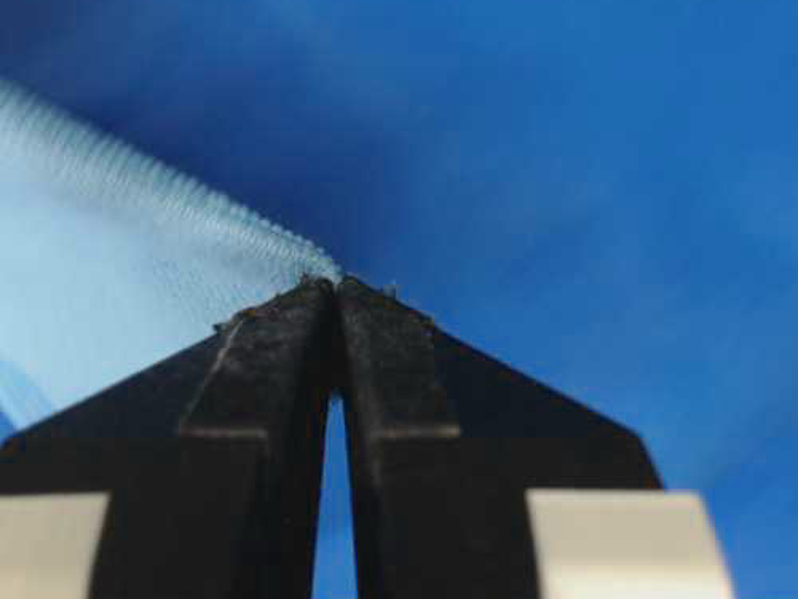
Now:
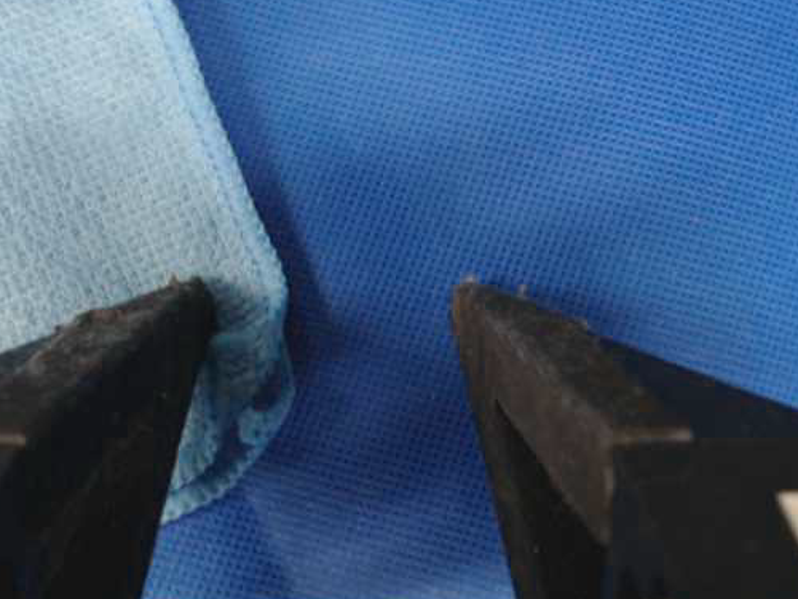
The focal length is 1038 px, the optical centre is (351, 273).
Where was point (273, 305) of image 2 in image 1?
moved
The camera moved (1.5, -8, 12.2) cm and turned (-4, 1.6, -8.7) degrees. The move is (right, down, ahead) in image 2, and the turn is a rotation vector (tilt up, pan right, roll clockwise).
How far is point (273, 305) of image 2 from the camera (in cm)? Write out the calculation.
Match in image 1: it moved, so can't triangulate
Depth by eye ≈ 15.8 cm
